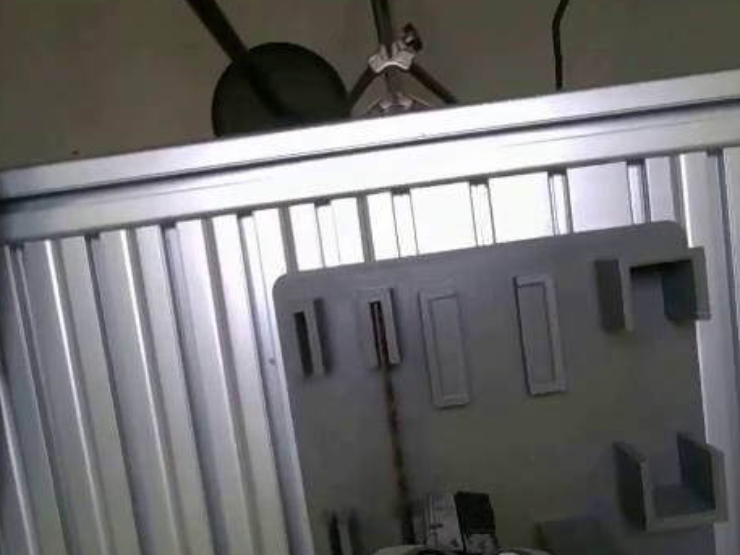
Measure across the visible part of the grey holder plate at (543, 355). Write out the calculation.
Real size ≈ 20.5 cm
Opposite edges: (299, 446), (699, 401)
Apparent size = √((699 − 299)² + (446 − 401)²) = 403 px
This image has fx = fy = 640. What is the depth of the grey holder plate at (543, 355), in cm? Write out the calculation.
Depth = focal length × real size / apparent size = 640 × 20.5 / 403 = 32.6 cm
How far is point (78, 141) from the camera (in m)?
1.084
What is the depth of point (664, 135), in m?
0.317
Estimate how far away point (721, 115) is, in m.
0.318
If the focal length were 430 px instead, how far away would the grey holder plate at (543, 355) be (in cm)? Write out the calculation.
Depth = focal length × real size / apparent size = 430 × 20.5 / 403 = 21.9 cm
